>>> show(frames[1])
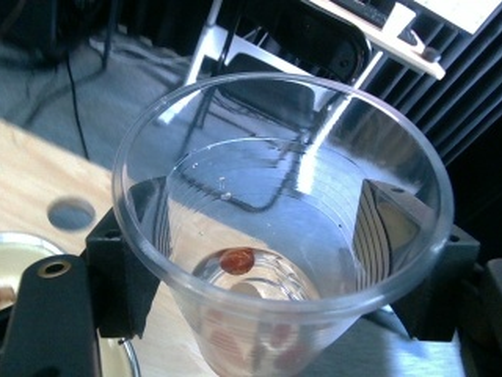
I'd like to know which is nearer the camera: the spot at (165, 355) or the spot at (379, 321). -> spot at (165, 355)
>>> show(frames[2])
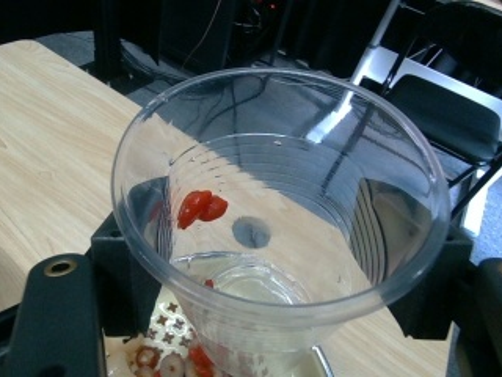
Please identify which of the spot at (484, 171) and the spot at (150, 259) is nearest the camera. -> spot at (150, 259)
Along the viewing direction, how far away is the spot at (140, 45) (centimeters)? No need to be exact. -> 147
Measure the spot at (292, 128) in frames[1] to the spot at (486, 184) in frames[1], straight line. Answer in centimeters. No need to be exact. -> 126
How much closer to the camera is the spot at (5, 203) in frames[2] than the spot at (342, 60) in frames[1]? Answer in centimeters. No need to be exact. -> 69
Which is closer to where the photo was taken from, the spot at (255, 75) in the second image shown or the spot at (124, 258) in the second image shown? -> spot at (124, 258) in the second image shown
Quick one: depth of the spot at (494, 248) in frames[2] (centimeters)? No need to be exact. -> 145
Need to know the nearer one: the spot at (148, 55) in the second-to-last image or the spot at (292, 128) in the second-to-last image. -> spot at (292, 128) in the second-to-last image
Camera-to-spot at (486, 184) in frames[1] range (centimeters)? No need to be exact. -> 114
